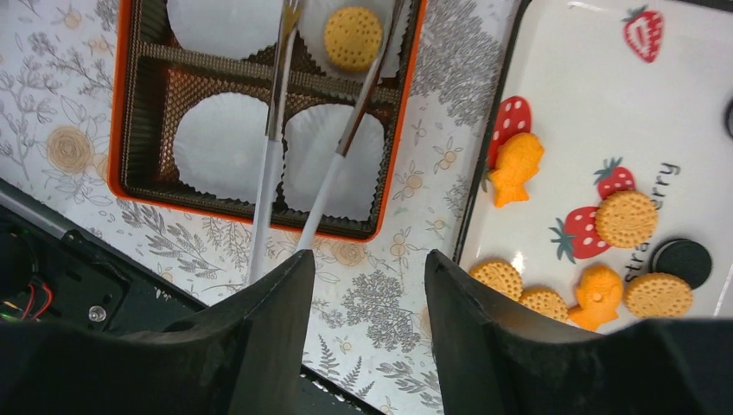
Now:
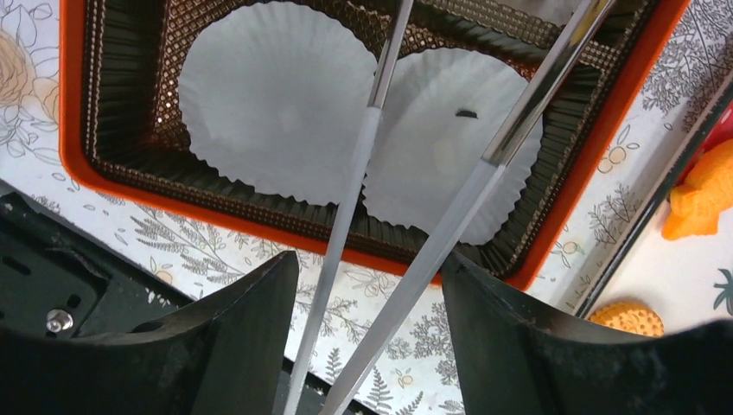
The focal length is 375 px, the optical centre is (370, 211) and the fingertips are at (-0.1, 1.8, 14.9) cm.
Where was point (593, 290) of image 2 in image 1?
[456, 249]
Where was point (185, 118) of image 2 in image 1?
[176, 162]
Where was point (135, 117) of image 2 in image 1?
[149, 164]
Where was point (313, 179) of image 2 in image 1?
[254, 190]
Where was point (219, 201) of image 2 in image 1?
[195, 202]
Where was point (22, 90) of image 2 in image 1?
[86, 162]
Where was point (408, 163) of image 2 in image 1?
[313, 176]
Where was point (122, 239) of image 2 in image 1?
[140, 251]
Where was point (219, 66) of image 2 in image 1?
[196, 132]
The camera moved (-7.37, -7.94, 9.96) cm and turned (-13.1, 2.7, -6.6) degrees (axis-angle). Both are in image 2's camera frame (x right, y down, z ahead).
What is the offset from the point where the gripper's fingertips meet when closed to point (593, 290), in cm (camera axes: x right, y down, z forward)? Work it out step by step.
Same point in image 1: (456, 249)
Lens distortion: small
Without the rotation = (456, 249) rotated by (13.1, -2.7, 6.6) degrees = (438, 172)
Shift in x = 438 − 593 = -155 px
Pixels from centre = 438 − 370 = 68 px
Depth = (focal length × move right − pixels from centre × move ahead) ÷ shift = (375 × (-7.37) − 68 × 9.96) ÷ (-155) = (-2763.75 − 677.28) ÷ (-155) = -3441.03 ÷ (-155) = 22.2 cm
Right of the camera ≈ 13.4 cm
Down from the camera ≈ 4.7 cm
From the fingertips = (right, down, depth) − fingertips = (13.4, 4.7, 22.2) − (-0.1, 1.8, 14.9) = (13.5, 2.9, 7.3) cm
Between the fingers? no
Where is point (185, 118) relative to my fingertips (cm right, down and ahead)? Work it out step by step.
Same point in image 1: (176, 162)
Lens distortion: small
Without the rotation = (176, 162) rotated by (13.1, -2.7, 6.6) degrees = (152, 42)
Shift in y = 42 − 118 = -76 px
Pixels from centre = 42 − 211 = -169 px
Depth = (focal length × move down − pixels from centre × move ahead) ÷ shift = (375 × (-7.94) − (-169) × 9.96) ÷ (-76) = (-2977.5 − (-1683.24)) ÷ (-76) = -1294.26 ÷ (-76) = 17.0 cm
Right of the camera = (x − centre x) × depth ÷ focal length = (185 − 370) × 17.0 ÷ 375 = -8.4 cm
Down from the camera = (y − centre y) × depth ÷ focal length = (118 − 211) × 17.0 ÷ 375 = -4.2 cm
From the fingertips = (right, down, depth) − fingertips = (-8.4, -4.2, 17.0) − (-0.1, 1.8, 14.9) = (-8.3, -6.0, 2.1) cm
Between the fingers? no
